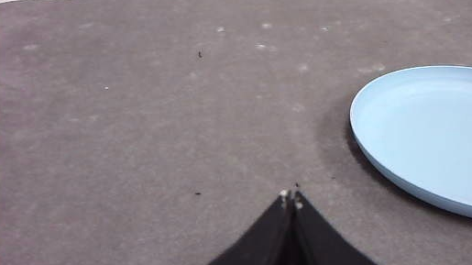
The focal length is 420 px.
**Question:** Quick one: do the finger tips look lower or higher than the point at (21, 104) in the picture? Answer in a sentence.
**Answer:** The finger tips are lower in the picture.

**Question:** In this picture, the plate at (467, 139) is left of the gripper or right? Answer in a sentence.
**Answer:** Relative to the end effector, the plate at (467, 139) falls on the right.

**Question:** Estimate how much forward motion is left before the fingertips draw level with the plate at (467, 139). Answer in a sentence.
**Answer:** Counting only the direction the gripper points, the plate at (467, 139) is ahead of the jaw tips by 20.9 cm.

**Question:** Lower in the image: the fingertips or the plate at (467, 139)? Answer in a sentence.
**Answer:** The fingertips are lower in the image.

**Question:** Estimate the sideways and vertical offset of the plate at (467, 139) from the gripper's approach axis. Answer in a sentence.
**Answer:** In the gripper's frame, pointing the fingers straight at the plate at (467, 139) calls for a shift of 14.9 cm to the right and 6.6 cm down.

